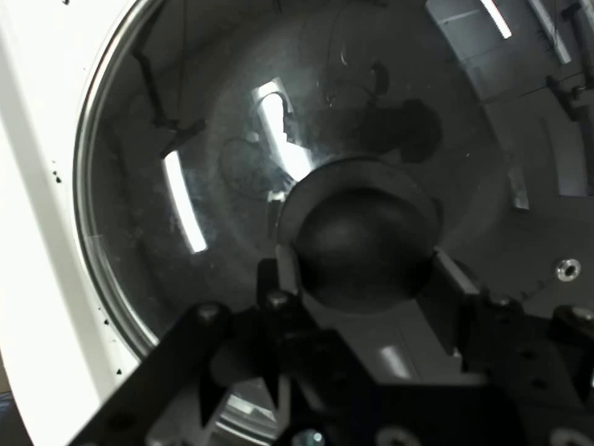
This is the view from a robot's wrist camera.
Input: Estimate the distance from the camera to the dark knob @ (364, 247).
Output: About 151mm
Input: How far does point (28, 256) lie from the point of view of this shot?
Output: About 352mm
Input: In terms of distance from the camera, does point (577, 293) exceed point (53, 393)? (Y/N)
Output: N
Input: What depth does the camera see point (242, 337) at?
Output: About 117mm
